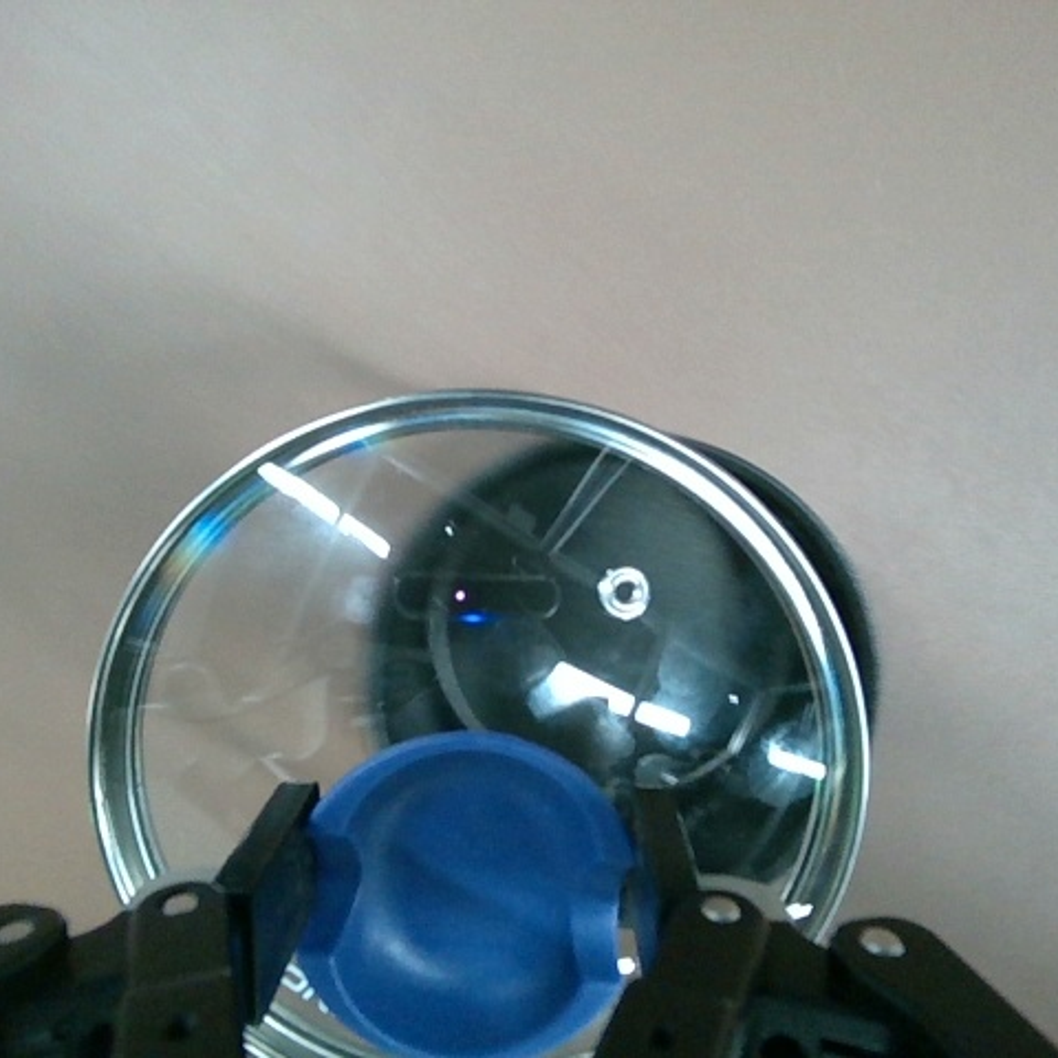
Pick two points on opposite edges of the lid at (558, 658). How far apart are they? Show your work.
Actual size ≈ 16.6 cm
Edges: (111, 634), (859, 675)
Apparent size = √((859 − 111)² + (675 − 634)²) = 749 px
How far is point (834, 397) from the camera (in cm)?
34.7
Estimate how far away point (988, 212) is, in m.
0.335
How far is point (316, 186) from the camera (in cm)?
34.9
